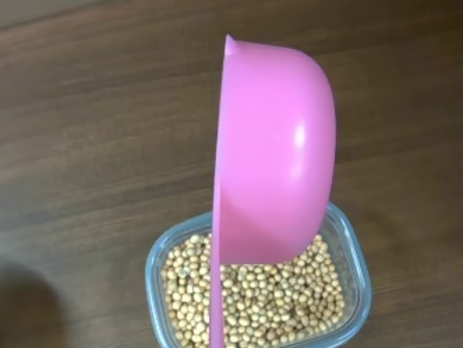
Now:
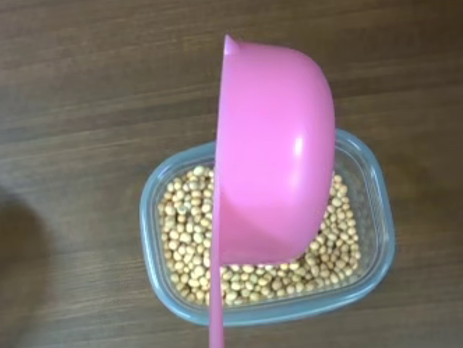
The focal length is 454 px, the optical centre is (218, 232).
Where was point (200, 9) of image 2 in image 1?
[189, 102]
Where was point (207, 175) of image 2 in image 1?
[201, 241]
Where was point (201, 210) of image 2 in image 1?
[199, 273]
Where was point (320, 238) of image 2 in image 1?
[307, 290]
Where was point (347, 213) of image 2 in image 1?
[330, 267]
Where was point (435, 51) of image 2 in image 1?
[394, 121]
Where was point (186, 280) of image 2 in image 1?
[189, 336]
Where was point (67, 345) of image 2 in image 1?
out of view
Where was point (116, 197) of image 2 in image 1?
[123, 267]
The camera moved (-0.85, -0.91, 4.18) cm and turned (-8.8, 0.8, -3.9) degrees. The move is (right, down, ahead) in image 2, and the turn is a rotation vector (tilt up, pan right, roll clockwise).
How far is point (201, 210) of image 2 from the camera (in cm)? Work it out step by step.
Same point in image 1: (199, 273)
Lens distortion: small
Without the rotation = (199, 273) rotated by (8.8, -0.8, 3.9) degrees = (192, 202)
Shift in x = 192 - 201 = -9 px, too small to triangulate
Depth by eye: about 30.1 cm
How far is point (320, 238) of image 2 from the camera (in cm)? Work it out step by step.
Same point in image 1: (307, 290)
Lens distortion: small
Without the rotation = (307, 290) rotated by (8.8, -0.8, 3.9) degrees = (298, 226)
Shift in x = 298 - 320 = -22 px
Pixels from centre = 298 - 218 = 80 px
Depth = (focal length * move right - pixels from centre * move ahead) / shift = (454 * (-0.85) - 80 * 4.18) / (-22) = (-385.9 - 334.4) / (-22) = -720.3 / (-22) = 32.7 cm
